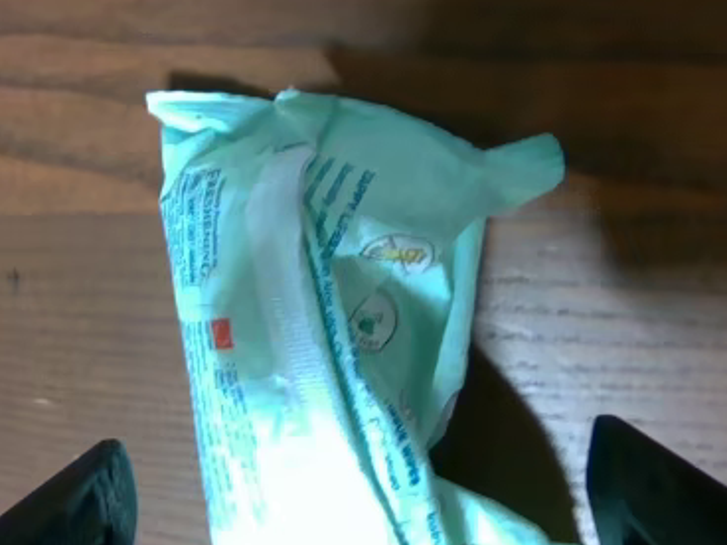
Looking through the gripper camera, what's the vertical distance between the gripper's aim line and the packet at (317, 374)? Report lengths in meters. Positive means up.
0.013

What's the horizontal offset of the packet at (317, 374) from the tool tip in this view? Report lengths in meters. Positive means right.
-0.004

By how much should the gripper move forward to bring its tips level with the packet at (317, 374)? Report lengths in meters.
0.010

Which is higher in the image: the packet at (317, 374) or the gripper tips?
the packet at (317, 374)

